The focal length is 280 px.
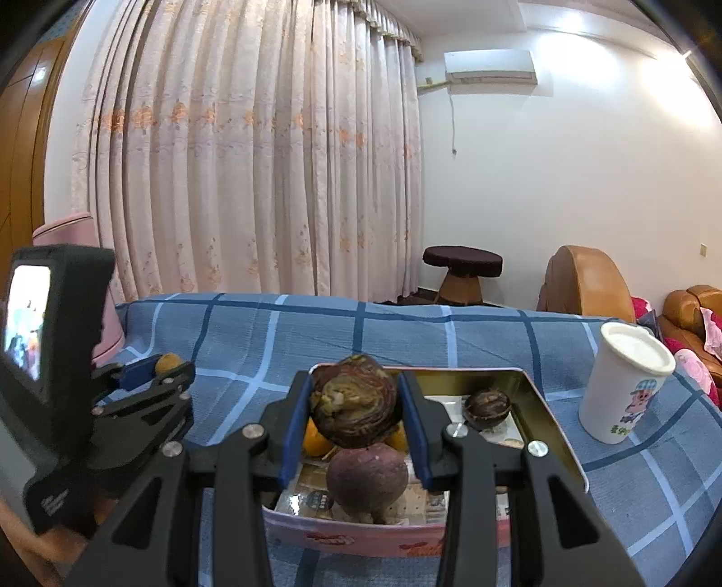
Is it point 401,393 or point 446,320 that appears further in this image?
point 446,320

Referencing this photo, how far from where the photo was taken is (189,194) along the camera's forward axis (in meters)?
0.911

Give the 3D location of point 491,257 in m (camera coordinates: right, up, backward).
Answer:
(1.033, 0.383, -1.848)

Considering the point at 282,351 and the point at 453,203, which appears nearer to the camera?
the point at 282,351

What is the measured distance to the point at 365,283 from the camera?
196.9 cm

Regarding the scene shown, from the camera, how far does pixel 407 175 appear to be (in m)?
2.066

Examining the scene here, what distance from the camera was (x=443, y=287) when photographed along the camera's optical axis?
6.690ft

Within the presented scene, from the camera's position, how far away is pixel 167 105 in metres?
0.673

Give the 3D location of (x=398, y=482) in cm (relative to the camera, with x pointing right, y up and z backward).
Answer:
(2.6, -10.0, -13.6)

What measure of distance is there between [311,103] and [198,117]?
0.653 metres

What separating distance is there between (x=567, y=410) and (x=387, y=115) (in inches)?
85.08

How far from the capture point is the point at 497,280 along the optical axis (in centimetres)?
223.3

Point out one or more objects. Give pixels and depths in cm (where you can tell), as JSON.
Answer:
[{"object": "pink tin", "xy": [352, 535], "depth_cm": 10.5}, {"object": "dark brown mottled fruit", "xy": [354, 407], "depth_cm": 10.0}, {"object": "stool", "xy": [460, 271], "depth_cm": 189.3}, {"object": "white paper cup", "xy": [625, 382]}]

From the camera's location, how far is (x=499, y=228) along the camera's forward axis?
207.7cm

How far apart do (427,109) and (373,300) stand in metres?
1.861

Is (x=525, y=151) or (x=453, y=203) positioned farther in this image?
(x=453, y=203)

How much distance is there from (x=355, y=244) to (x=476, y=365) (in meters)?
1.559

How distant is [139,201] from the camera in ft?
2.378
